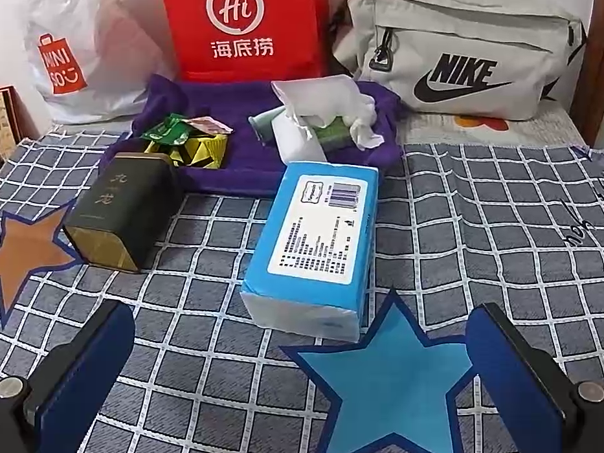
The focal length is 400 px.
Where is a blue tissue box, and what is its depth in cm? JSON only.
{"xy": [305, 283], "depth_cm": 28.7}
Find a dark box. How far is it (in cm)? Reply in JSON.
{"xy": [114, 221], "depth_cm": 34.2}
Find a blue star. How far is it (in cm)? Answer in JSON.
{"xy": [391, 388], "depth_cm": 26.7}
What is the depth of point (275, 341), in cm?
30.9
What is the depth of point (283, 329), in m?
0.314
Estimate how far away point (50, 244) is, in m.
0.406
